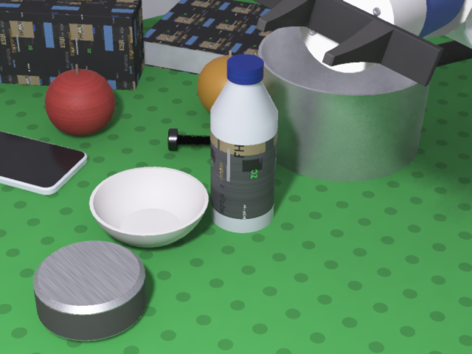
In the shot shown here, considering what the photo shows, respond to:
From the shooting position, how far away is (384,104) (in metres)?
0.786

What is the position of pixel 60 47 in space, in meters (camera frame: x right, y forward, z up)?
(-0.192, 0.954, 0.142)

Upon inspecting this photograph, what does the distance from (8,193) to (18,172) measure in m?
0.026

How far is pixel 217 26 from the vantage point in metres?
1.048

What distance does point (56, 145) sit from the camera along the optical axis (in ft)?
2.828

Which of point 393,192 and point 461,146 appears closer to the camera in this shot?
point 393,192

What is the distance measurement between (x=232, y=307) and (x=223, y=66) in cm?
30.2

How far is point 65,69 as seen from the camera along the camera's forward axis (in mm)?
969

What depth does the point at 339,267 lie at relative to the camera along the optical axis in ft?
2.378

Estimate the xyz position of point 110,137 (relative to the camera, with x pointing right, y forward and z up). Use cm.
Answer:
(-12.9, 89.2, 4.1)

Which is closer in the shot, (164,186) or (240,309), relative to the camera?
(240,309)

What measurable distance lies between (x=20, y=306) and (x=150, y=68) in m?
0.419

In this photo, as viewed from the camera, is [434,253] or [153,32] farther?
[153,32]

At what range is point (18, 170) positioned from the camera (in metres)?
0.824

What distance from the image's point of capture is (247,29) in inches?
41.03

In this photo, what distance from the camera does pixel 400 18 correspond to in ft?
1.637

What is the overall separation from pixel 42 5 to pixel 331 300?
482 millimetres
